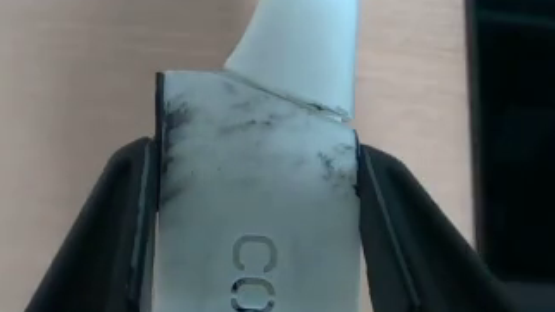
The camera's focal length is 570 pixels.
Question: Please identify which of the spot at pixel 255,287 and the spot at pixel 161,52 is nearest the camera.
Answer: The spot at pixel 255,287

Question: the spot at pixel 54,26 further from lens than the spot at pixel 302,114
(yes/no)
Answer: Yes

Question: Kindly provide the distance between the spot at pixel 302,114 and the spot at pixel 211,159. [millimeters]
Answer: 23 mm

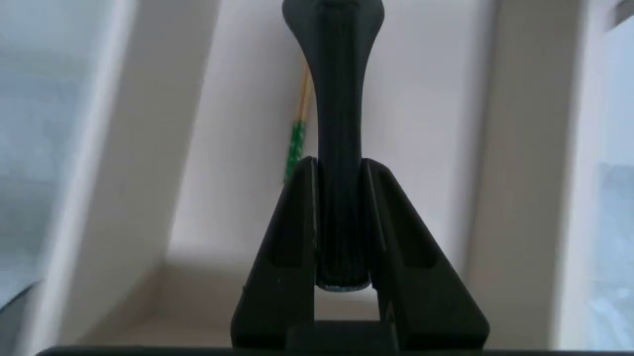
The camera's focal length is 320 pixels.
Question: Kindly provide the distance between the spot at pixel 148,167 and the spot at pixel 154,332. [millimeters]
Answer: 157 mm

